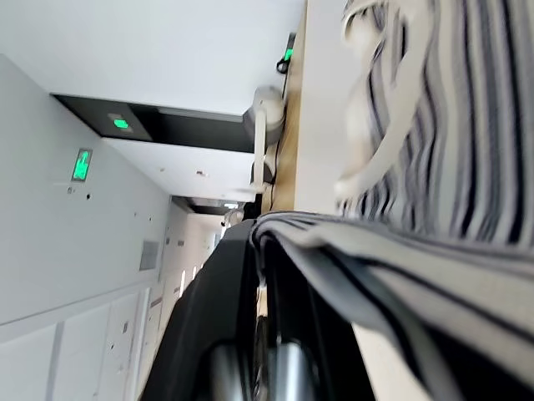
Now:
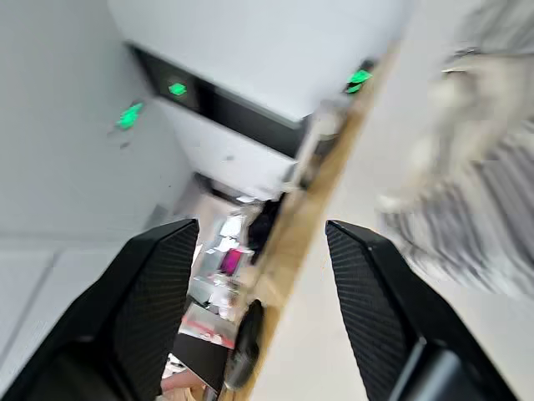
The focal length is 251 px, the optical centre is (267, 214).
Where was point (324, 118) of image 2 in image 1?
[265, 106]
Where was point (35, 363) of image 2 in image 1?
on the gripper
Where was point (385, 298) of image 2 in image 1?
on the gripper
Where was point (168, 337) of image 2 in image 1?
on the gripper
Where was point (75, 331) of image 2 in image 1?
on the gripper
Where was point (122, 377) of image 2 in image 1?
on the gripper
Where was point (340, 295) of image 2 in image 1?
on the gripper
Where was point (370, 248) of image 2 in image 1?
on the gripper
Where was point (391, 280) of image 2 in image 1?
on the gripper
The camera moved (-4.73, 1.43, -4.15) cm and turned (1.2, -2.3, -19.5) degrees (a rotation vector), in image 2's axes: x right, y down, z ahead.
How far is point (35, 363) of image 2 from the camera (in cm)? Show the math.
Same point in image 1: it moves with the camera, so can't triangulate
Depth ≈ 4.4 cm
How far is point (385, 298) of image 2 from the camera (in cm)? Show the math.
Same point in image 1: it moves with the camera, so can't triangulate
Depth ≈ 6.0 cm
